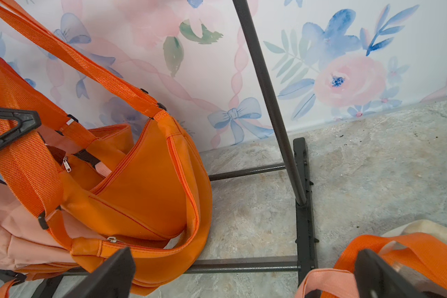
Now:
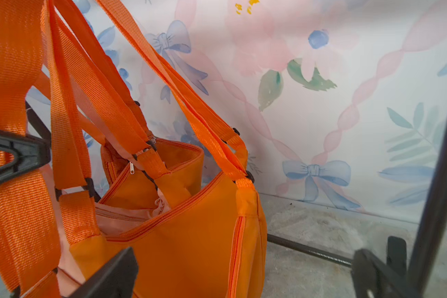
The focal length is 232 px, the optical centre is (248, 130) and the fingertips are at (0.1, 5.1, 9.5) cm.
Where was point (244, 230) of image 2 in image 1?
[174, 145]
